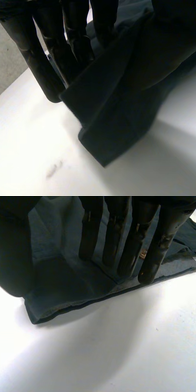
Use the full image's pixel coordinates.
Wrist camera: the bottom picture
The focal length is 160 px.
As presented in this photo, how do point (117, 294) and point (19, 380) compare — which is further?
point (117, 294)

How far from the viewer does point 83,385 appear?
0.106 meters

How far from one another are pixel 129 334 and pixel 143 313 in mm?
31

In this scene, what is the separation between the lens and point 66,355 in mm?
116

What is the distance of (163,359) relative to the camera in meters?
0.134

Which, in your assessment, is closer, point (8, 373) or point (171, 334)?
point (8, 373)

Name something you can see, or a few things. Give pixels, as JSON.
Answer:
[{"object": "flat shorts", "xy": [68, 286]}]

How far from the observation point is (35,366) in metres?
0.107

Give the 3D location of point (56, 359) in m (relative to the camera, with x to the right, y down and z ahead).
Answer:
(-0.029, 0.047, 0.113)

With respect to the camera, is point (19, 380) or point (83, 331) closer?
point (19, 380)

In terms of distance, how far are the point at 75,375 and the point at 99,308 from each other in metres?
0.062

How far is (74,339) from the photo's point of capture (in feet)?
0.414

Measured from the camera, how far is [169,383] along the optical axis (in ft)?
0.401

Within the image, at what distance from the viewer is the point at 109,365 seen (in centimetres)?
11.9

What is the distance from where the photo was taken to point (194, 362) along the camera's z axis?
140 mm

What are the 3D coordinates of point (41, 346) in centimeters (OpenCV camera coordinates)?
(-4.1, 3.8, 11.6)

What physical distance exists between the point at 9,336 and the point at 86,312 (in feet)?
0.209
